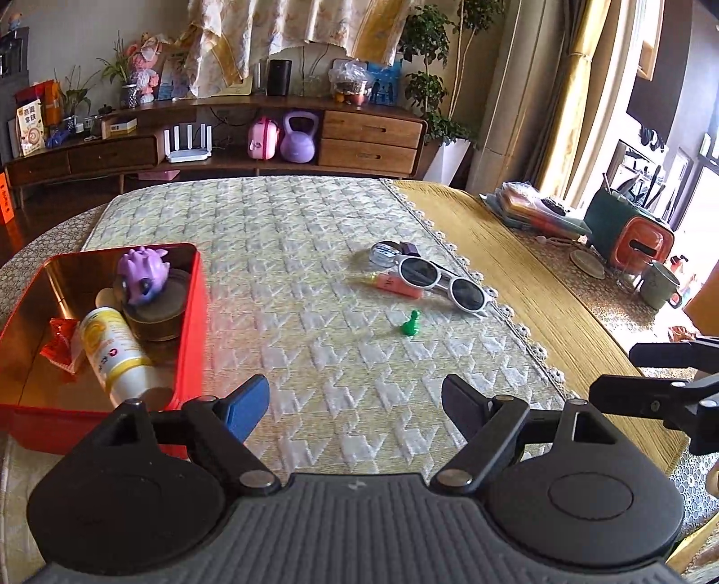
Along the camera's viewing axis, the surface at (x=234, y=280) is 0.35 metres out.
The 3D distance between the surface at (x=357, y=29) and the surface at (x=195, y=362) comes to 1.80 metres.
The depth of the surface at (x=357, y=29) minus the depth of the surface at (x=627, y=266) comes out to 0.81 metres.
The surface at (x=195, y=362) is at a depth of 0.23 metres.
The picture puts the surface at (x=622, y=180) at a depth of 1.45 metres.
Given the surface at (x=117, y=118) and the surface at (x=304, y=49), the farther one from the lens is the surface at (x=304, y=49).
